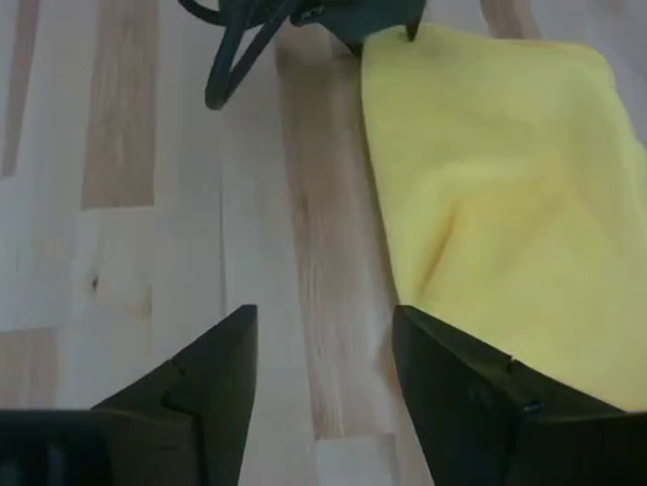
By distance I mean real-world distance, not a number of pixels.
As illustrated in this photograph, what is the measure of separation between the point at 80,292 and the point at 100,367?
47 millimetres

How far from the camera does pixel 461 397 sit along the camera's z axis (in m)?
0.075

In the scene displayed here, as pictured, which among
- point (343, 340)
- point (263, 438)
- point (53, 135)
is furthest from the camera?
point (53, 135)

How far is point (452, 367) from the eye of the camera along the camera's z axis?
7.8 centimetres

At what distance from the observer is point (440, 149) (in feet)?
1.022

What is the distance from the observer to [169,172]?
0.282 meters

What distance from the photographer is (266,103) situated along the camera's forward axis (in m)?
0.312

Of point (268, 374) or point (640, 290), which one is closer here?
point (268, 374)

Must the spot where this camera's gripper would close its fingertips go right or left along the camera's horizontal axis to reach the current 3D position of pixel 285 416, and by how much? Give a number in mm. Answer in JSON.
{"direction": "left", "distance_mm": 22}

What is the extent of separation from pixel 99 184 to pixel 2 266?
0.247ft

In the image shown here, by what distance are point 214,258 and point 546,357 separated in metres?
0.206

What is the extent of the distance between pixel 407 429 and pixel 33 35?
0.374 m

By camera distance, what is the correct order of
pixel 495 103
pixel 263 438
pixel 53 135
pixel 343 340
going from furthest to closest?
pixel 495 103 > pixel 53 135 > pixel 343 340 > pixel 263 438

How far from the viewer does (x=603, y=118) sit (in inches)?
12.89

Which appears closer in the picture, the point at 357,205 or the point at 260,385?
the point at 260,385

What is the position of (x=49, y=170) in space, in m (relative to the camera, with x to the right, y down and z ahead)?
(-0.180, -0.047, 0.271)

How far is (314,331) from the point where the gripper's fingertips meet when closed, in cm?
15.1

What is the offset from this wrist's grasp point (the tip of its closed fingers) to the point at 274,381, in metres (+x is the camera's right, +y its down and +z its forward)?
(-0.028, 0.058, 0.134)

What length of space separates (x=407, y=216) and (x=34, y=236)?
23.3 centimetres

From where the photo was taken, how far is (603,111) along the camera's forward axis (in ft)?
1.078

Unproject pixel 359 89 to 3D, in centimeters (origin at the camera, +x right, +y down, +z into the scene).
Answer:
(2.6, -11.3, 32.7)

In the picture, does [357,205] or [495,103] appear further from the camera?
[495,103]

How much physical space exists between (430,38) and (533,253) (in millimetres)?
176

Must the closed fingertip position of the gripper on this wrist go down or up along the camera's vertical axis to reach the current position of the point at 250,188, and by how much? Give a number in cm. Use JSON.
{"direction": "up", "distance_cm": 5.5}

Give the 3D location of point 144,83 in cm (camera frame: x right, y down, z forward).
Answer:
(-12.9, -11.5, 30.5)

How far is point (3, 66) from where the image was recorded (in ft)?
0.968

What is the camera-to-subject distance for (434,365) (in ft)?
0.277
